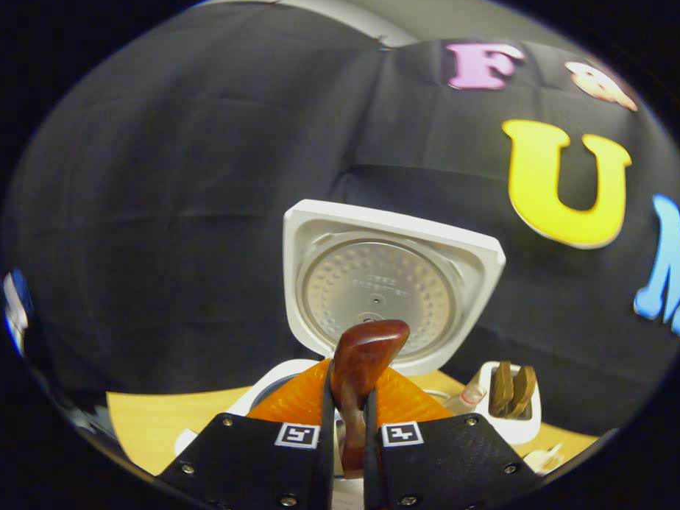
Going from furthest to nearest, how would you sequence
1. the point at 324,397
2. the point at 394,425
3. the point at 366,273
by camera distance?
1. the point at 366,273
2. the point at 324,397
3. the point at 394,425

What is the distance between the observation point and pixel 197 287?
0.712 meters

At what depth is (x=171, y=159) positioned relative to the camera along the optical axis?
0.555 metres

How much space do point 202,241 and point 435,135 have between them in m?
0.865

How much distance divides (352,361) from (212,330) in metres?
0.893

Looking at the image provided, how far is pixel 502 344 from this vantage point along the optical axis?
18.32 inches

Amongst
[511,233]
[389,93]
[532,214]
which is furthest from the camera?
[389,93]

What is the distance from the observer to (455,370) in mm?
570

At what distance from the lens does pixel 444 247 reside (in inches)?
8.31

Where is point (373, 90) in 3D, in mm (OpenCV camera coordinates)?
(131, -783, 755)

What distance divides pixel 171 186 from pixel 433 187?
2.677 ft

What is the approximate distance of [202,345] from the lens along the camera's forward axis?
2.474 feet

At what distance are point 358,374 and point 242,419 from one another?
0.053 m

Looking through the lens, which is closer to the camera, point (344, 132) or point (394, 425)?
point (394, 425)

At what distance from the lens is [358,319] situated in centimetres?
28.3

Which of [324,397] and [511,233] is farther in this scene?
[511,233]

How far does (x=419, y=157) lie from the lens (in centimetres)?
70.0

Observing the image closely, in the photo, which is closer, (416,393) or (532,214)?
(416,393)

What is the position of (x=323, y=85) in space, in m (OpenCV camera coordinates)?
(-0.076, -0.798, 0.737)

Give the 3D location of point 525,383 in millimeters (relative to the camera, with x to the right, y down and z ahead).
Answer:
(274, 215, 216)

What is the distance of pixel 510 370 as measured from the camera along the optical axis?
0.263 meters

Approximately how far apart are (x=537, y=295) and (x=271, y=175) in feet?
2.910

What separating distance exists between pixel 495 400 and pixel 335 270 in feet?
1.056
